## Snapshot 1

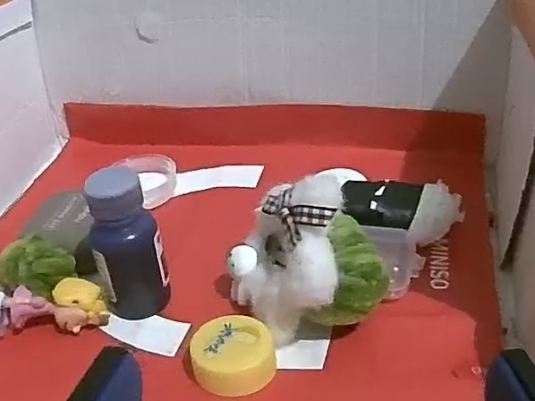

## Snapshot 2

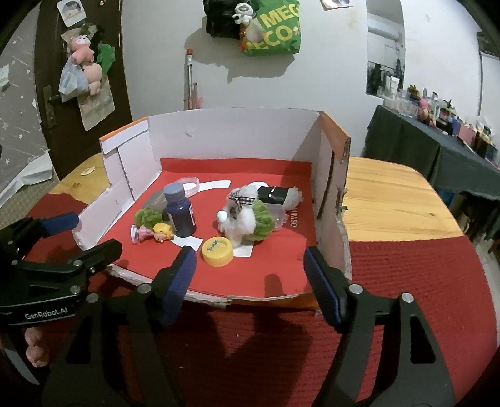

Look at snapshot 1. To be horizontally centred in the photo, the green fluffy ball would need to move left.
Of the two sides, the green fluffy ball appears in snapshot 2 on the left.
